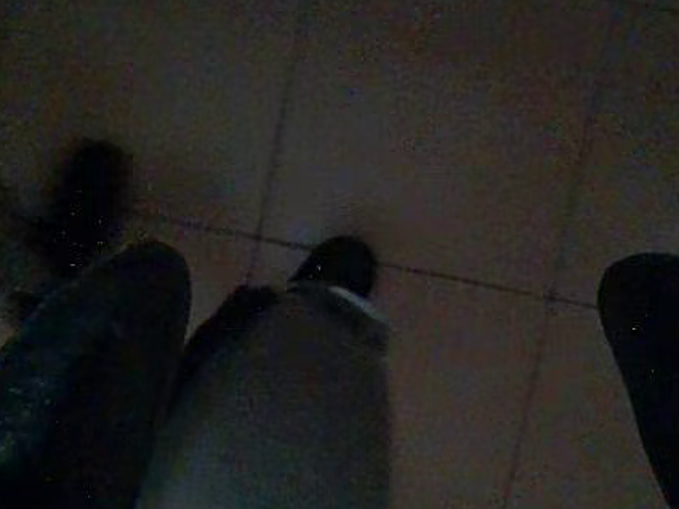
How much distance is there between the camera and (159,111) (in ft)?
2.051

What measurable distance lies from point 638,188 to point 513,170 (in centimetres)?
11.8

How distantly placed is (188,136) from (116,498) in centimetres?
58.1

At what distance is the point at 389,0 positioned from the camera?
60.8 centimetres

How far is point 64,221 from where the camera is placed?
61.0cm

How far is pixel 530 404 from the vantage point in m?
0.629

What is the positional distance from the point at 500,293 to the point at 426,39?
0.252 m

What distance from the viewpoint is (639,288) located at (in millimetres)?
91

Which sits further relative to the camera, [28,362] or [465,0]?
[465,0]

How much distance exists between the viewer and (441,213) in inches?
24.42

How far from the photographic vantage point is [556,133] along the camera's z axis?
2.000 ft

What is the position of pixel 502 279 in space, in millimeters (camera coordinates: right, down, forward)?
(155, 23, 621)

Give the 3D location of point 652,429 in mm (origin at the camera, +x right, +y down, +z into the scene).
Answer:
(41, 23, 87)

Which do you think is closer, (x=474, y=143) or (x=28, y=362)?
(x=28, y=362)

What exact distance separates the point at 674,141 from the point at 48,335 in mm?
648

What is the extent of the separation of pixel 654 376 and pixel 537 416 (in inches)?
22.90

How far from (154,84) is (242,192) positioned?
5.35 inches

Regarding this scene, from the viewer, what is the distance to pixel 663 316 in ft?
0.274

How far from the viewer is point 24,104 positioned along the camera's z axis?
24.75 inches

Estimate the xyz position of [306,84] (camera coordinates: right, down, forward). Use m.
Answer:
(-0.031, -0.164, 0.618)

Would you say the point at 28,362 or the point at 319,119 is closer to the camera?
the point at 28,362
